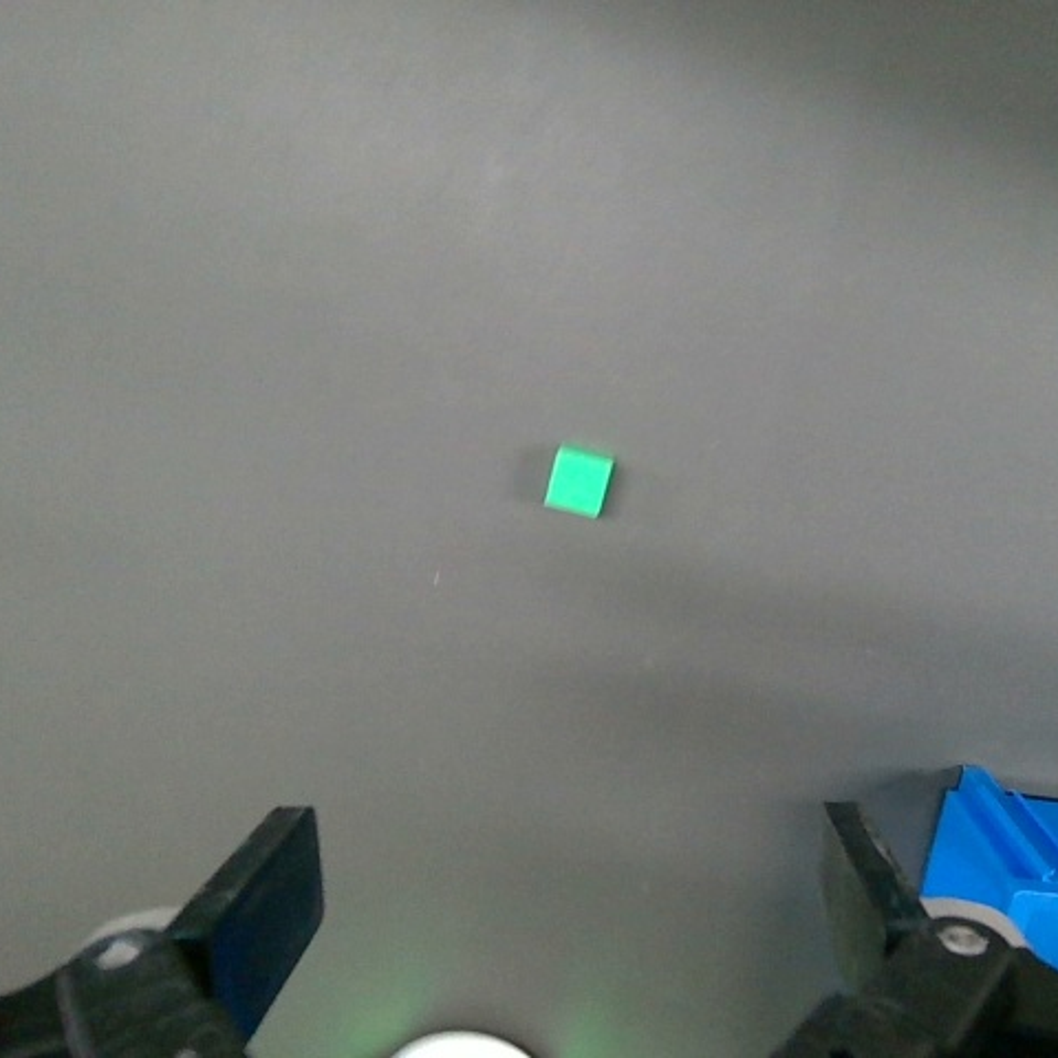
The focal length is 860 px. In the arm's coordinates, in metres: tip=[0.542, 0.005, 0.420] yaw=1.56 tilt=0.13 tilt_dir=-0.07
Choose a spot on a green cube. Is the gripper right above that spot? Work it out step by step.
Green cube: pixel (578, 481)
Going straight down, the gripper lands at: (616, 493)
Error right in the image: about -0.023 m
Error up in the image: about 0.014 m
Image right, in the arm's axes = (cos(yaw), sin(yaw)) = (cos(1.56), sin(1.56)) = (0.011, 1.000)
Image up, in the arm's axes = (-sin(yaw), cos(yaw)) = (-1.000, 0.011)
Move = error right * image right + error up * image up = -0.023 * (0.011, 1.000) + 0.014 * (-1.000, 0.011) = (-0.014, -0.023) m
New position = tip + move = (0.542, 0.005) + (-0.014, -0.023) = (0.528, -0.018) m
Length of the move = sqrt((-0.014)^2 + (-0.023)^2) = 0.027 m
Lined up (within 0.02 m)? 0.027 >= 0.02, so no
